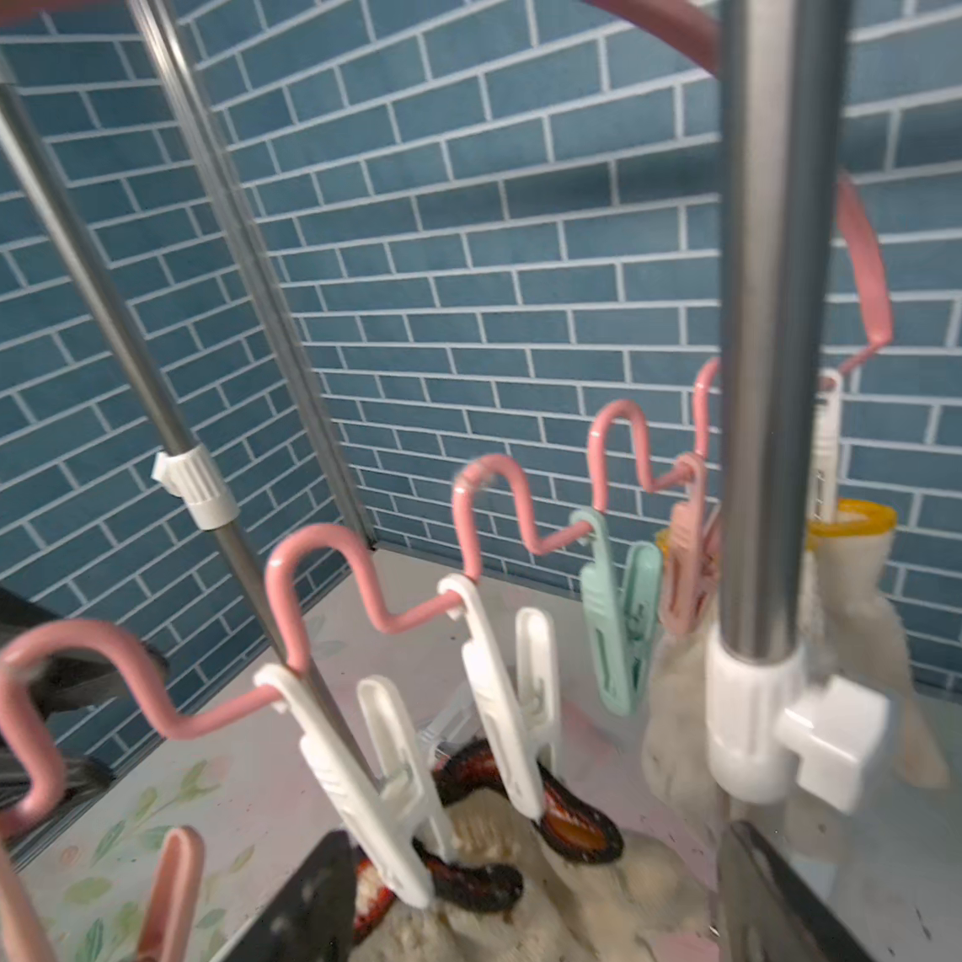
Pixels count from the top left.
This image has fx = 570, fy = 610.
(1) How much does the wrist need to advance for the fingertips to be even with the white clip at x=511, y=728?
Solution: Roughly 65 mm
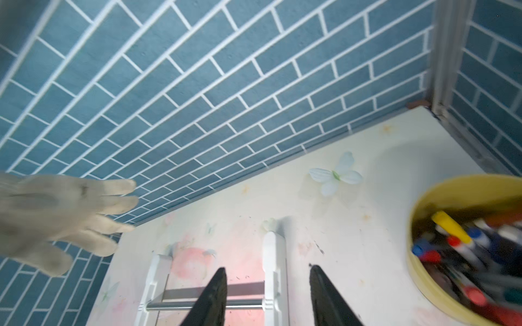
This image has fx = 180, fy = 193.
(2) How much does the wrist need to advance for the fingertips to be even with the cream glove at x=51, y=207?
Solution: Roughly 123 mm
